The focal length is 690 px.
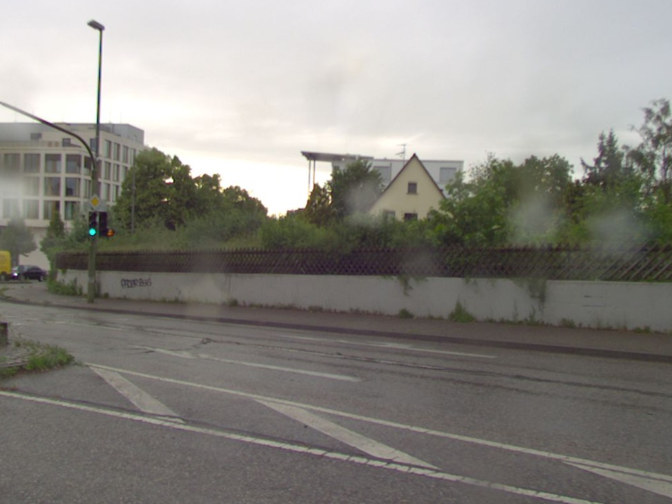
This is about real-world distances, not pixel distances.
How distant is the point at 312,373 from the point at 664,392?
8548mm

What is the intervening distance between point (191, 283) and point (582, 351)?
13322 millimetres

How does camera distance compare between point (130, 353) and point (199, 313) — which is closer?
point (130, 353)

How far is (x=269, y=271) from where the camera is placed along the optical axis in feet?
65.0

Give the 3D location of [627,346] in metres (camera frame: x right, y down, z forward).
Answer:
(4.82, 1.52, 11.93)

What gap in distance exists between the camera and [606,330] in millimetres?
13907

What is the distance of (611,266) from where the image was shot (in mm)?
13968

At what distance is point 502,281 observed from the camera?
50.1 ft

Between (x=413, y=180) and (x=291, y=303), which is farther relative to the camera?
(x=413, y=180)

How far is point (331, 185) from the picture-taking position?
78.1 m

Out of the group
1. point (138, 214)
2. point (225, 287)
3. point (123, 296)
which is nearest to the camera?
point (225, 287)

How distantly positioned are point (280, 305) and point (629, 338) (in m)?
9.27

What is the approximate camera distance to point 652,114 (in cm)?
6851

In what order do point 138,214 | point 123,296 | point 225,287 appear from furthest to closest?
point 138,214 > point 123,296 > point 225,287

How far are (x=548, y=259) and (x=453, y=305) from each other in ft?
7.53

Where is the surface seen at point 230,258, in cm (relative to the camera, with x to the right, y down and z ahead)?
(-324, 18, 2076)

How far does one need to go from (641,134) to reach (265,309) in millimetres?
59568

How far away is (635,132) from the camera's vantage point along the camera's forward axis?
68756mm

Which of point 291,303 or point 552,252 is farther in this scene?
point 291,303

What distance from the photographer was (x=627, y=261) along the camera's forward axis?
45.2 feet

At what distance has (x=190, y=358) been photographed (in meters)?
10.2

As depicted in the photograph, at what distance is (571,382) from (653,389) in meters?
1.47

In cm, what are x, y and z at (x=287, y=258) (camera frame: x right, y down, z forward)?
(-137, 19, 1914)
